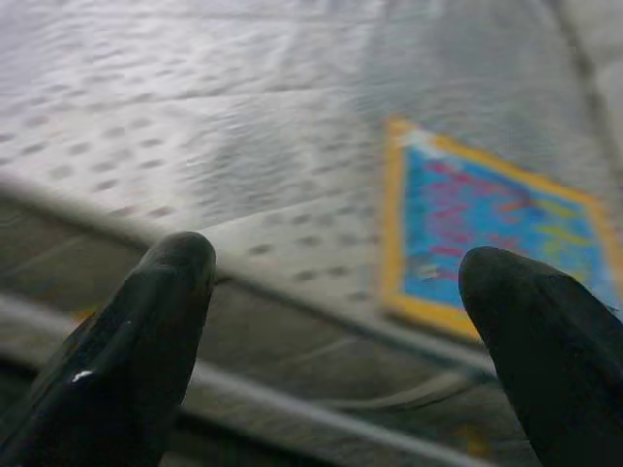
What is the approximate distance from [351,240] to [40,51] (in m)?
0.238

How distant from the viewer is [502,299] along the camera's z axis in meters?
0.083

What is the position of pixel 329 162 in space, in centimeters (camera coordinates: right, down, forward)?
(0.8, -4.7, 26.3)

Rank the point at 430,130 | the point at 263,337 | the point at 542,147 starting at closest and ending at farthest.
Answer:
the point at 263,337 → the point at 430,130 → the point at 542,147

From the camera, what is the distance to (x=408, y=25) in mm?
454

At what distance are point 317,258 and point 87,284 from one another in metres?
0.116

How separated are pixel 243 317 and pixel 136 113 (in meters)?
0.149

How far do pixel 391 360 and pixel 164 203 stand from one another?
5.66 inches

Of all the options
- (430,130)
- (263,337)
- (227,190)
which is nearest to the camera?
(263,337)

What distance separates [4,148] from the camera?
206 millimetres

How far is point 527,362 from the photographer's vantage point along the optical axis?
0.074 m

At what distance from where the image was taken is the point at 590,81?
459 mm

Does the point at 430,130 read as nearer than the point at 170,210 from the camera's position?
No

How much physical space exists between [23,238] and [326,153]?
6.96 inches

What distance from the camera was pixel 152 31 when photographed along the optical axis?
0.305 metres

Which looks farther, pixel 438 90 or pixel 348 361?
pixel 438 90

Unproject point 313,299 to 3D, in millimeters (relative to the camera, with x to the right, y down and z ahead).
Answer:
(-2, 33, 200)

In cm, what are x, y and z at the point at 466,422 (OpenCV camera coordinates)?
(8.0, 10.1, 21.2)

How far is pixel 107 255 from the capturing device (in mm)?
190

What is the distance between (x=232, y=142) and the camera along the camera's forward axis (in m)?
0.252

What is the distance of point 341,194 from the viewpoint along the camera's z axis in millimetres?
247

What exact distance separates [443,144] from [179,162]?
197 mm
